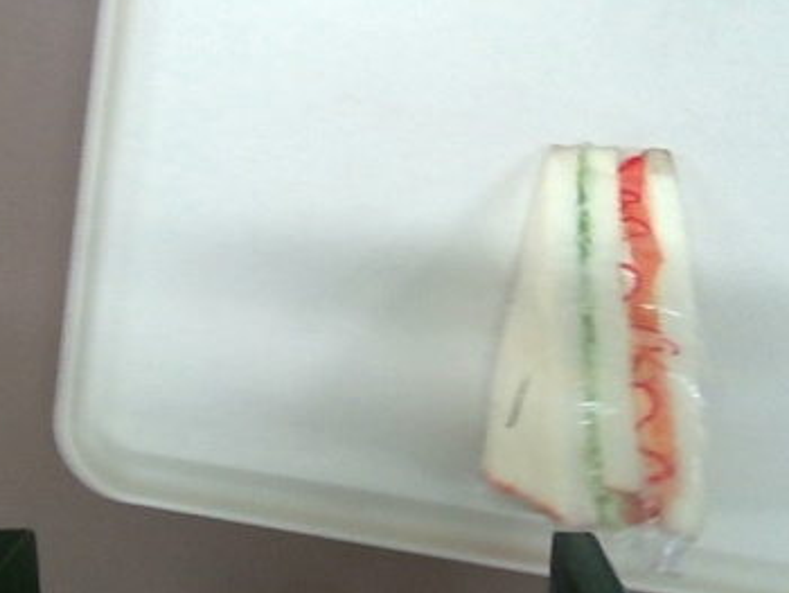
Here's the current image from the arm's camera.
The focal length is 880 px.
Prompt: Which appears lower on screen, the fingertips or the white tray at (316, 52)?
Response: The fingertips are lower in the camera image.

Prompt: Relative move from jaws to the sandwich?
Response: The fingertips need to go 0.088 m to the right, 0.007 m up and 0.133 m forward.

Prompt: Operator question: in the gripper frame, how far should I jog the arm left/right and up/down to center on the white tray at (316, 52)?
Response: In the gripper's own frame, pointing the fingers straight at the white tray at (316, 52) calls for a shift of 0.006 m to the left and 0.103 m up.

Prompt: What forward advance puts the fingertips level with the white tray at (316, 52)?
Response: 0.190 m or so.

